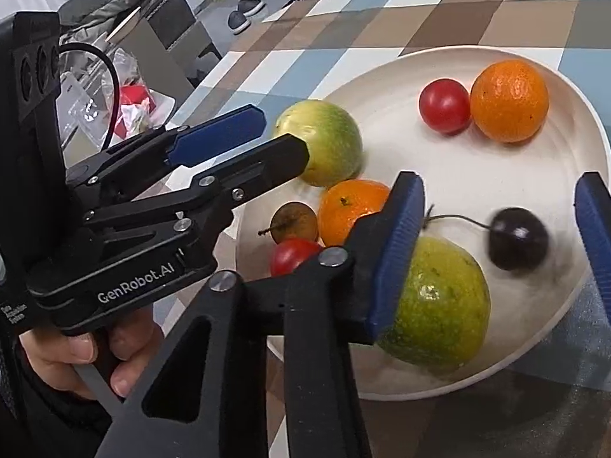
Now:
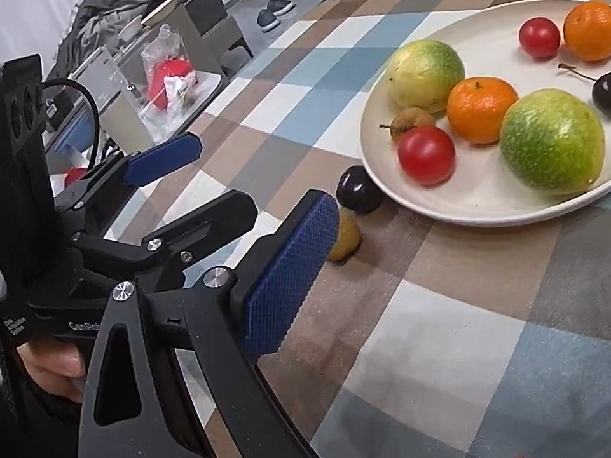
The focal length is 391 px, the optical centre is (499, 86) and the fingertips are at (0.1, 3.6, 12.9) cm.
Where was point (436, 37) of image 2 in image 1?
[334, 98]
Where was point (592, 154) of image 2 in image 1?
[475, 329]
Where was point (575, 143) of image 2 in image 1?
[452, 319]
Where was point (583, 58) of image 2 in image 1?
[496, 139]
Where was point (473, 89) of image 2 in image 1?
[340, 206]
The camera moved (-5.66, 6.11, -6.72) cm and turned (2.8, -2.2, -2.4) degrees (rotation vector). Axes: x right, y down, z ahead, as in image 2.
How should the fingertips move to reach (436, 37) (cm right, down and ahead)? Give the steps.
Same point in image 1: (334, 98)
Lens distortion: too large to triangulate
Depth ≈ 33.4 cm
Right of the camera ≈ -5.5 cm
Down from the camera ≈ -4.3 cm
Offset = (right, down, depth) − fingertips = (-5.5, -4.3, 33.4) − (0.1, 3.6, 12.9) = (-5.6, -7.9, 20.5) cm
Between the fingers? no
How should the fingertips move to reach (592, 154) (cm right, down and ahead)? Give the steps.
Same point in image 1: (475, 329)
Lens distortion: too large to triangulate
Depth ≈ 18.0 cm
Right of the camera = (x − centre x) × depth ÷ focal length = (592 − 499) × 18.0 ÷ 391 = 4.3 cm
Down from the camera = (y − centre y) × depth ÷ focal length = (154 − 86) × 18.0 ÷ 391 = 3.1 cm
Offset = (right, down, depth) − fingertips = (4.3, 3.1, 18.0) − (0.1, 3.6, 12.9) = (4.2, -0.5, 5.1) cm
Between the fingers? no
